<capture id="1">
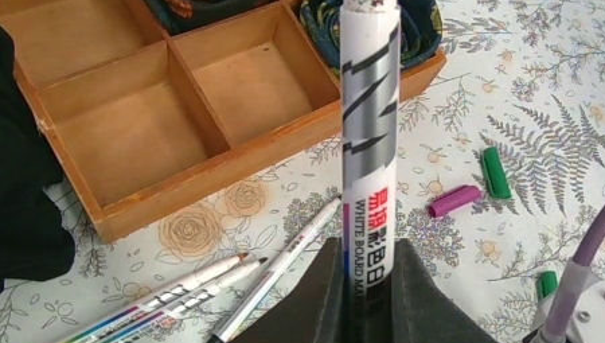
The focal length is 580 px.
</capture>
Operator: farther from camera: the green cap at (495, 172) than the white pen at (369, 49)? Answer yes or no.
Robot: Yes.
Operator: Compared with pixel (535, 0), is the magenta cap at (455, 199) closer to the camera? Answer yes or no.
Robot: Yes.
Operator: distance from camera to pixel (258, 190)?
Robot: Approximately 40.5 centimeters.
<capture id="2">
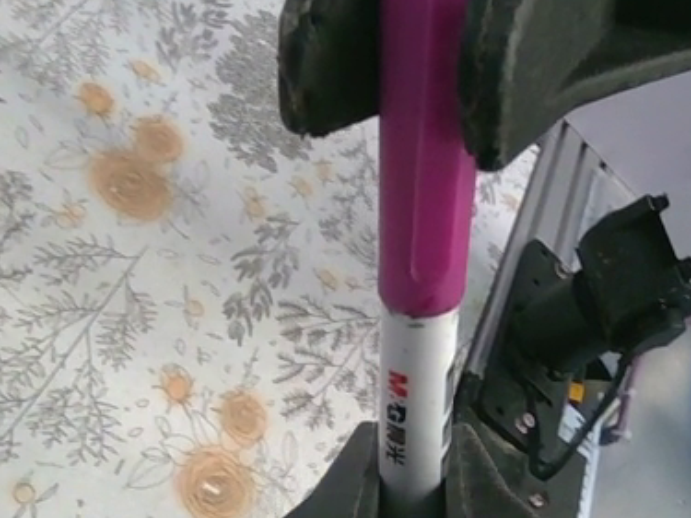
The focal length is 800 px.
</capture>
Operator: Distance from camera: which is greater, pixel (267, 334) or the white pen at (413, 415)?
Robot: Pixel (267, 334).
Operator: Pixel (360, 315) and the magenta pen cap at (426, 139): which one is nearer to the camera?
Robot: The magenta pen cap at (426, 139).
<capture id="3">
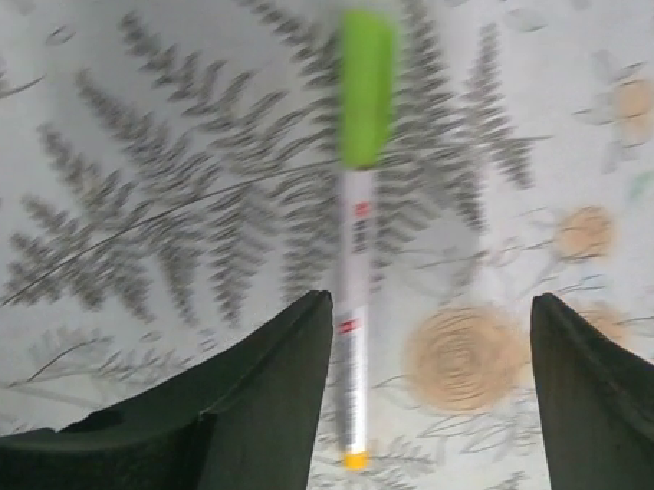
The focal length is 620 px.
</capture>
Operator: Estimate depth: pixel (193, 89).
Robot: Approximately 17.5 centimeters.
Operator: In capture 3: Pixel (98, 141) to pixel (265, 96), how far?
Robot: Approximately 4.7 centimeters.
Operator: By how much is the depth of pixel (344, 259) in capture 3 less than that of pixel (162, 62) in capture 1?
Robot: 20.9 centimeters.
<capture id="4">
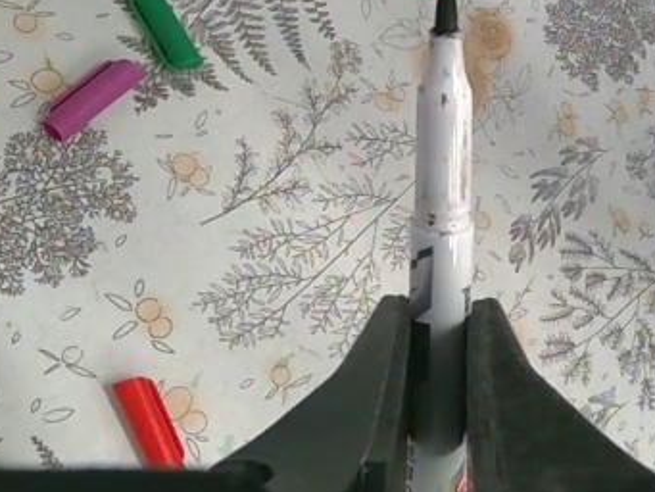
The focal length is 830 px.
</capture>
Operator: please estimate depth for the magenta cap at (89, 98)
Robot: Approximately 32.8 centimeters.
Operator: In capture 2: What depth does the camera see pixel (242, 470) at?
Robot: Approximately 40.0 centimeters.
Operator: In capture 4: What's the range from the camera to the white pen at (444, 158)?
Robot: Approximately 11.7 centimeters.
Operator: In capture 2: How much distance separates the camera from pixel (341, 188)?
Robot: Approximately 55.7 centimeters.
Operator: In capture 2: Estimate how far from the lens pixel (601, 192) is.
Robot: Approximately 79.9 centimeters.
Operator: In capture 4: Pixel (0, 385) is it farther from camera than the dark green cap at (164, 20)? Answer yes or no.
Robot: No.
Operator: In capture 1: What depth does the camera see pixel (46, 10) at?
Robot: Approximately 42.2 centimeters.
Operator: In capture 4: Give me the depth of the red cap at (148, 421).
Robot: Approximately 31.2 centimeters.
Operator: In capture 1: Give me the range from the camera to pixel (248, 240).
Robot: Approximately 39.1 centimeters.
